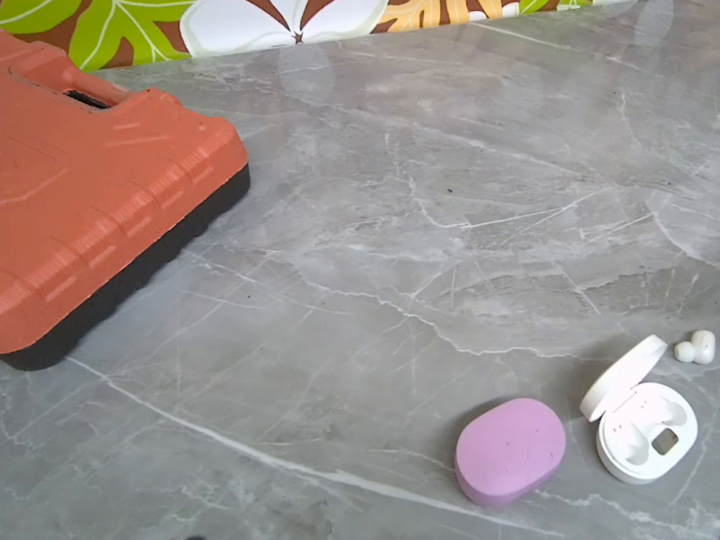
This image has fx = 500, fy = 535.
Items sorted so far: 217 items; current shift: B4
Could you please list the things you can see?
I can see an orange and black hard case, a lilac-pink rounded case, an open white earbud case and a white earbud on a grey marbled surface.
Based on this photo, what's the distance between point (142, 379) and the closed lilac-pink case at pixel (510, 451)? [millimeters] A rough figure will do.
217 millimeters
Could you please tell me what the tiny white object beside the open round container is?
A wireless earbud
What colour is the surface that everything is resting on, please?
The surface is grey with white marble-like veins.
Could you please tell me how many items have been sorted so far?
So far, 217 items have been sorted.
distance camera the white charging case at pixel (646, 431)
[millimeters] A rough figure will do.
242 millimeters
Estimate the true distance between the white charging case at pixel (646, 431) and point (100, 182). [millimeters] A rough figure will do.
351 millimeters
